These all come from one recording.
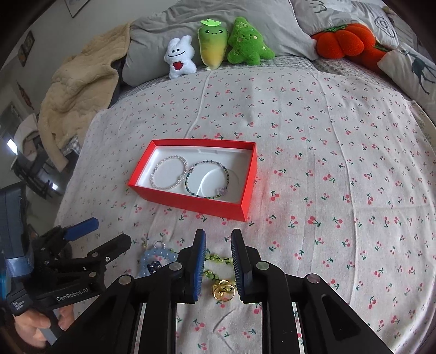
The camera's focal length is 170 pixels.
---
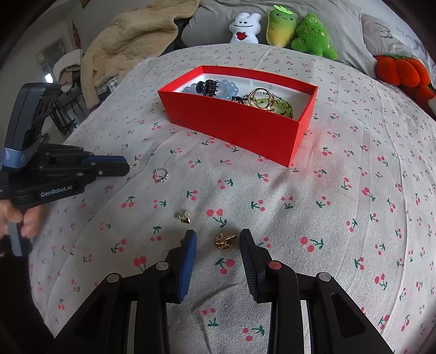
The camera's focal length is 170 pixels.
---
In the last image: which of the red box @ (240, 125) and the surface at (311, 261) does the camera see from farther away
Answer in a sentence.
Of the red box @ (240, 125) and the surface at (311, 261), the one sitting further away is the red box @ (240, 125).
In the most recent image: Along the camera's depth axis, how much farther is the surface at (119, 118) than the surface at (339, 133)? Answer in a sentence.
From the camera, the surface at (119, 118) is more distant than the surface at (339, 133) by 9.6 cm.
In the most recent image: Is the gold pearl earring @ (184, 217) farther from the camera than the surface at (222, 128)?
No.
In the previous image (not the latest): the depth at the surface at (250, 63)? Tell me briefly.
The surface at (250, 63) is at a depth of 45.0 cm.
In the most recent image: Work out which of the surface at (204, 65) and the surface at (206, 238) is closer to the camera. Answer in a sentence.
Between the surface at (204, 65) and the surface at (206, 238), the lens is nearest to the surface at (206, 238).
